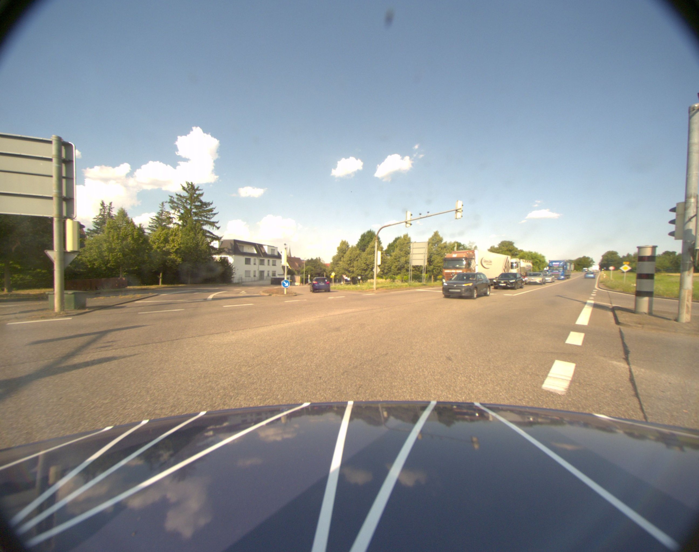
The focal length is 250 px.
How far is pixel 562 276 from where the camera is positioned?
1849 inches

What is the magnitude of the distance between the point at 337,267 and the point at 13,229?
140 ft

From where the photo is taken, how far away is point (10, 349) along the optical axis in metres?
5.41

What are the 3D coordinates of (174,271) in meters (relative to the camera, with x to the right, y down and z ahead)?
(-24.71, -1.05, 34.35)

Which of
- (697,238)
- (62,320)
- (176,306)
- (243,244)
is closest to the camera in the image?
(697,238)

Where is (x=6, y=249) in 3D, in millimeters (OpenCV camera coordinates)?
(-20239, -1700, 14446)

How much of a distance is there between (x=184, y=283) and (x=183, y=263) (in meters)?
5.51

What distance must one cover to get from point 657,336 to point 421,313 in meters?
6.43

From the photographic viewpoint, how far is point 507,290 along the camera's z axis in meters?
23.4

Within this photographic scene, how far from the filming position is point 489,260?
27.4 metres

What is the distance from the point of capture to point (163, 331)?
23.6ft

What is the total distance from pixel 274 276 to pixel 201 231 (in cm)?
3003

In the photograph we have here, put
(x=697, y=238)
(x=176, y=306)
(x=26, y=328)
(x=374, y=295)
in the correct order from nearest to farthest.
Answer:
(x=697, y=238) → (x=26, y=328) → (x=176, y=306) → (x=374, y=295)

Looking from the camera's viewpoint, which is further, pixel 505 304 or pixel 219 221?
pixel 219 221

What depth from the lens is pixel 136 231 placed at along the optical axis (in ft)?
82.8

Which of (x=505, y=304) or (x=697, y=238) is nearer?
(x=697, y=238)

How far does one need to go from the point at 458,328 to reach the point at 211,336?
7.11 m

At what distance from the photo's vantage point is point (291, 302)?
1428cm

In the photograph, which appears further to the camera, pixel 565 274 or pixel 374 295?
pixel 565 274

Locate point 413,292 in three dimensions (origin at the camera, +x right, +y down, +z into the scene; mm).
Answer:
(5371, 1202, 21221)

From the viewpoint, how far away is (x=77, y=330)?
715 centimetres

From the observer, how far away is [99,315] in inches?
379

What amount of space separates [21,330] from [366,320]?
33.7 ft
